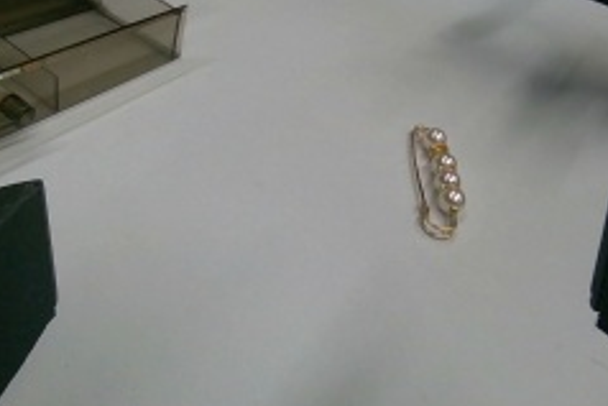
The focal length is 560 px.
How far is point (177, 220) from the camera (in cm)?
20.4
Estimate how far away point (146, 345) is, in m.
0.16
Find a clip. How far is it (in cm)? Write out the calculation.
Location: (440, 180)
Edge pixels: (418, 184), (459, 178)
Apparent size = √((459 - 418)² + (184 - 178)²) = 41 px
Actual size ≈ 1.8 cm
Depth = focal length · actual size / apparent size = 560 · 1.8 / 41 = 24.6 cm
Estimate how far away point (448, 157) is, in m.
0.26
